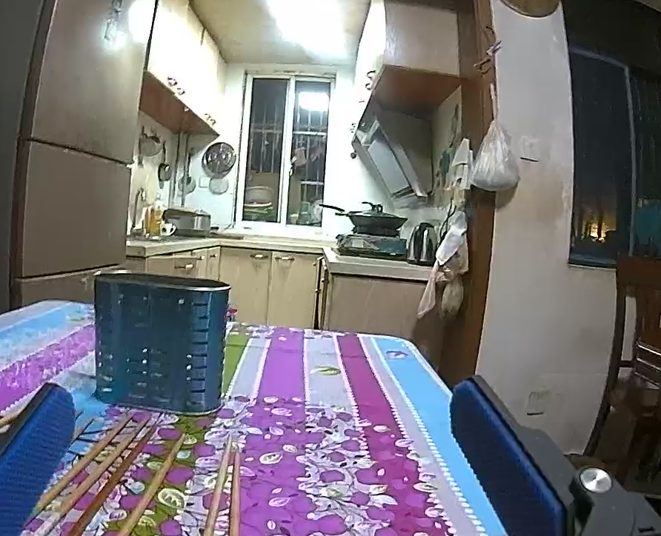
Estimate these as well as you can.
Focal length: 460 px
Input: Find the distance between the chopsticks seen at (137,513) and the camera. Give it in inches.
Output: 10.5 inches
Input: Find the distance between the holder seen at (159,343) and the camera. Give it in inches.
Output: 17.4 inches
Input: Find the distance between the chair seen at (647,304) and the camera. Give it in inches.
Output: 64.3 inches
